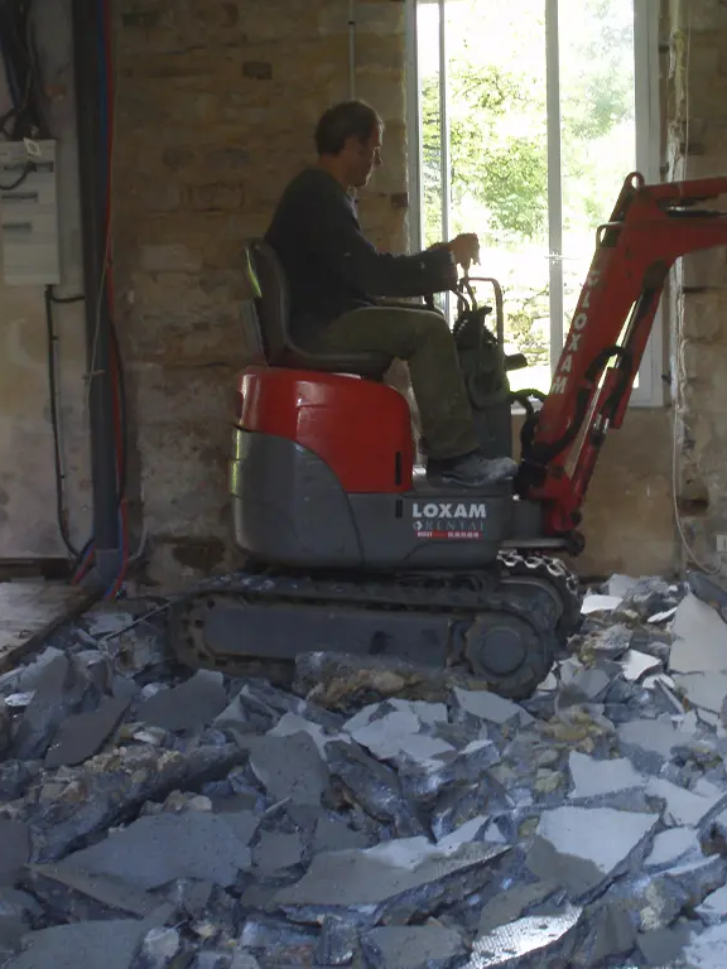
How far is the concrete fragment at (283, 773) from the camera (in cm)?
310.9
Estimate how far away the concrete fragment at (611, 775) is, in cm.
305.9
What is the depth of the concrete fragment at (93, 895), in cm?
253.9
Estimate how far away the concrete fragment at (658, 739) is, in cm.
338.1
